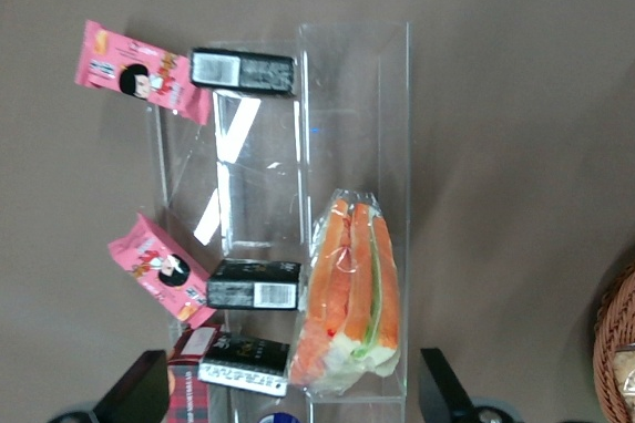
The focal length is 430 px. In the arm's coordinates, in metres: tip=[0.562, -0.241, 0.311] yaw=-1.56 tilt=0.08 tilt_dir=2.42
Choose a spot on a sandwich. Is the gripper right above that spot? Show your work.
Sandwich: pixel (346, 293)
Spot straight below the gripper: (316, 266)
Offset right in the picture ~ 0.018 m
Offset up in the picture ~ -0.010 m
Picture right, in the arm's axes = (cos(yaw), sin(yaw)) = (cos(-1.56), sin(-1.56)) = (0.011, -1.000)
Picture up, in the arm's axes = (-sin(yaw), cos(yaw)) = (1.000, 0.011)
Move = offset right * picture right + offset up * picture up = 0.018 * (0.011, -1.000) + (-0.010) * (1.000, 0.011) = (-0.010, -0.018) m
Target = tip + move = (0.562, -0.241) + (-0.010, -0.018) = (0.552, -0.259) m
Length of the move = sqrt((-0.010)**2 + (-0.018)**2) = 0.021 m
Lined up (within 0.02 m)? 0.021 >= 0.02, so no
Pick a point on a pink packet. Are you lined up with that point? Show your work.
Pink packet: pixel (157, 267)
Spot straight below the gripper: (316, 266)
Offset right in the picture ~ -0.168 m
Offset up in the picture ~ -0.051 m
Picture right, in the arm's axes = (cos(yaw), sin(yaw)) = (cos(-1.56), sin(-1.56)) = (0.011, -1.000)
Picture up, in the arm's axes = (-sin(yaw), cos(yaw)) = (1.000, 0.011)
Move = offset right * picture right + offset up * picture up = -0.168 * (0.011, -1.000) + (-0.051) * (1.000, 0.011) = (-0.053, 0.167) m
Target = tip + move = (0.562, -0.241) + (-0.053, 0.167) = (0.509, -0.074) m
Length of the move = sqrt((-0.053)**2 + 0.167**2) = 0.175 m
Lined up (within 0.02 m)? 0.175 >= 0.02, so no
